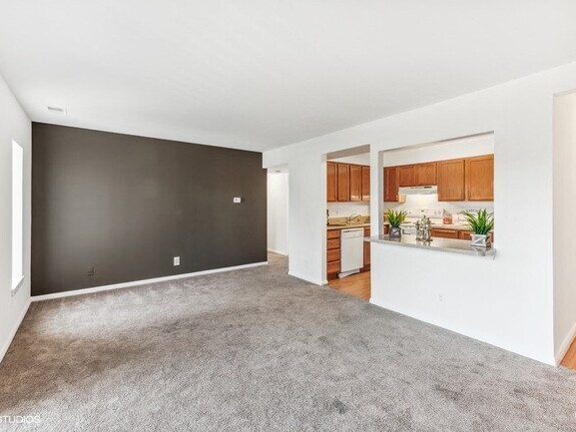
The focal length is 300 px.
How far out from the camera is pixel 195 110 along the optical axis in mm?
3469

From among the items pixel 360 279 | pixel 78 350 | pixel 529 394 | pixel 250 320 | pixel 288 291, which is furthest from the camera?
pixel 360 279

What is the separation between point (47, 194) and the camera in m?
4.00

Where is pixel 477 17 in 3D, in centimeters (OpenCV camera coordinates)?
(113, -119, 181)

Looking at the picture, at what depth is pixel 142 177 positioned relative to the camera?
477 cm

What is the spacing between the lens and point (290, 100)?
316cm

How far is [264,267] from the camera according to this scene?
6067mm

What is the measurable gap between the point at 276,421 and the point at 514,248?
2.49m

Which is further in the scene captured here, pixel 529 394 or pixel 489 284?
pixel 489 284

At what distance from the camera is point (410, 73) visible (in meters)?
2.55

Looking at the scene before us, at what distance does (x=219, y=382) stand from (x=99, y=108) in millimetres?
3258

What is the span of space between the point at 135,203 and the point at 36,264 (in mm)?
1527

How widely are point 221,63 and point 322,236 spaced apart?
3.16m

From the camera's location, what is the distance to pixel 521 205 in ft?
8.77

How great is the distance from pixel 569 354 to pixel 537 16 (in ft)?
9.02

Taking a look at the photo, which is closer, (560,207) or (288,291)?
(560,207)

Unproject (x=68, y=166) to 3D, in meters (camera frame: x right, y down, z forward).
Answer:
(-3.17, -0.72, 4.15)

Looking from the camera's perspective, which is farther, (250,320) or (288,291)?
(288,291)

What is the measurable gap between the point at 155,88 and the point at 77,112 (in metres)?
1.48

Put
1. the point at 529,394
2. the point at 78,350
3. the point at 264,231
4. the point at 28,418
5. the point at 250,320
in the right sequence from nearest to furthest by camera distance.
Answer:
1. the point at 28,418
2. the point at 529,394
3. the point at 78,350
4. the point at 250,320
5. the point at 264,231

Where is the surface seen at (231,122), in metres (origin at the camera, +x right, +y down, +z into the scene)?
(-0.77, -1.26, 3.95)

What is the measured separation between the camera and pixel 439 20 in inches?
72.4

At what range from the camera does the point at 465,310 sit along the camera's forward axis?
3.06 metres
